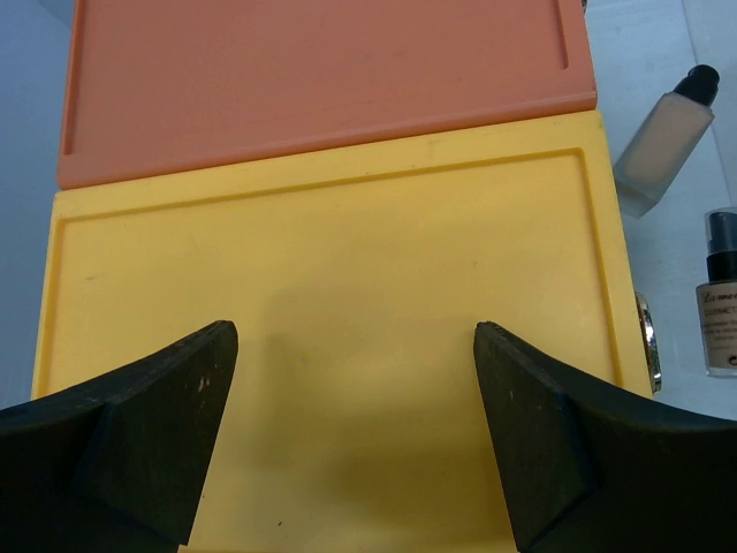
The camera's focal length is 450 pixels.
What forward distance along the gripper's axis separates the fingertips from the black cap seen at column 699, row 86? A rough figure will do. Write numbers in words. one hundred eighty-one millimetres
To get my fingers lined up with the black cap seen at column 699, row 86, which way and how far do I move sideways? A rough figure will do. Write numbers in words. two hundred five millimetres to the right
